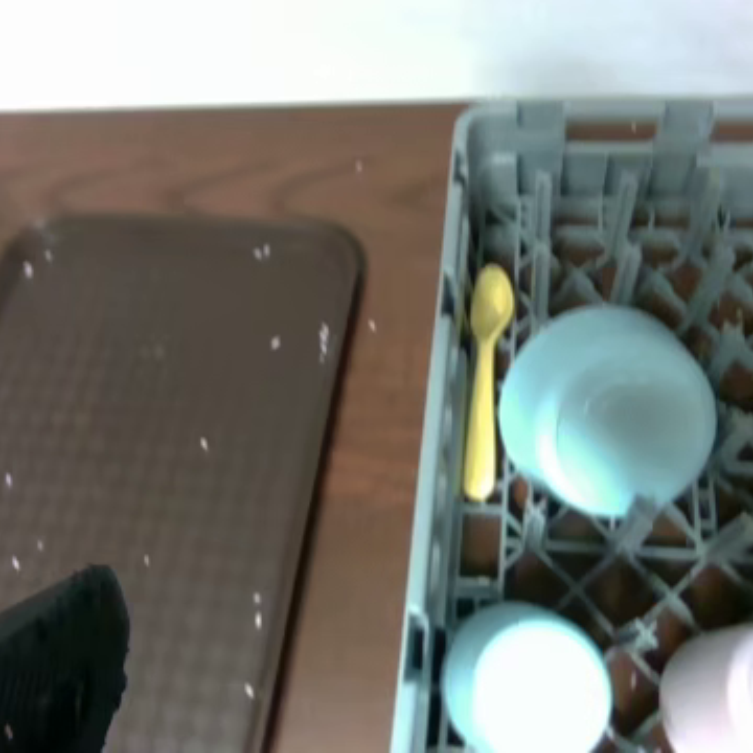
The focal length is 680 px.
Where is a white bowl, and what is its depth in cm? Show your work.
Location: (607, 408)
Opposite edges: (519, 350), (702, 472)
Span in pixels = √((702 - 519)² + (472 - 350)²) = 220 px
Actual span ≈ 11.4 cm
Depth = focal length · actual span / span in pixels = 680 · 11.4 / 220 = 35.2 cm
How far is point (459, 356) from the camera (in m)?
0.413
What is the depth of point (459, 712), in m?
0.297
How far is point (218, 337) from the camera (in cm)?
50.4
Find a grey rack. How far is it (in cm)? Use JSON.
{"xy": [662, 145], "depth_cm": 45.5}
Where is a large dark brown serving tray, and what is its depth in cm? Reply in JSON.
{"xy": [97, 461], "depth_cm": 47.1}
